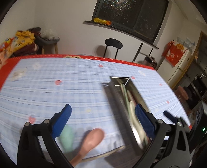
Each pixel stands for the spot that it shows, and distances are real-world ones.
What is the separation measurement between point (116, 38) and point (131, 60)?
22.49 inches

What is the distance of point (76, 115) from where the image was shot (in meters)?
0.193

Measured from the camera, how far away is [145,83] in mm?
406

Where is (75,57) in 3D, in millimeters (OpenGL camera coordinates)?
(-150, 137, -401)

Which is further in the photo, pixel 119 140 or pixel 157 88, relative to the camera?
pixel 157 88

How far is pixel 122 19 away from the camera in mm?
965

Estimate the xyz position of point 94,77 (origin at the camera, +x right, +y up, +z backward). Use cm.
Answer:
(-3.7, 2.4, -32.6)

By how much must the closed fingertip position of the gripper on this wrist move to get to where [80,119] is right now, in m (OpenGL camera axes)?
(-0.059, -0.061, -0.057)

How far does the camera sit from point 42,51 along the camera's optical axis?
0.661 metres

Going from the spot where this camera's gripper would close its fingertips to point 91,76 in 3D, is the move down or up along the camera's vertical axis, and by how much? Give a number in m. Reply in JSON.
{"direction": "up", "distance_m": 0.060}

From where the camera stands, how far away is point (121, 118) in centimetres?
21.9

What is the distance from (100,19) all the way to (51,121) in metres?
1.279

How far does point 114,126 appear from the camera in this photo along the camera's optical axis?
0.197 meters

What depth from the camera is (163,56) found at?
59.79 inches

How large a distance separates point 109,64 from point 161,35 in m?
1.681

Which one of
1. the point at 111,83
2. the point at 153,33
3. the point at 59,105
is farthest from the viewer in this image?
the point at 153,33

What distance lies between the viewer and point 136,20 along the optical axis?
3.233 feet

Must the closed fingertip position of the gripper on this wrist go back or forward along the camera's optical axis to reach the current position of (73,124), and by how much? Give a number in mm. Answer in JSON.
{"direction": "forward", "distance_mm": 40}

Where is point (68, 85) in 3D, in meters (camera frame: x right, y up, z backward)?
(-0.119, -0.009, -0.257)

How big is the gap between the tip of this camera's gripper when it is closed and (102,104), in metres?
0.117

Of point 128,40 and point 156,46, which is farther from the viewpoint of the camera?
point 156,46

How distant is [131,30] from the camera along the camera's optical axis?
3.692 feet

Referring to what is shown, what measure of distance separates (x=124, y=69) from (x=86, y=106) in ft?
1.065

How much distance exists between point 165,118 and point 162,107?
0.062 m

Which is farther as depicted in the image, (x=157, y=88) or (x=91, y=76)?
(x=157, y=88)

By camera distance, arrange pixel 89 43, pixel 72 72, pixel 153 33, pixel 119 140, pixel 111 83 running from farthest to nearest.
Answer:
1. pixel 153 33
2. pixel 89 43
3. pixel 72 72
4. pixel 111 83
5. pixel 119 140

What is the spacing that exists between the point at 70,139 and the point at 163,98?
47.5 centimetres
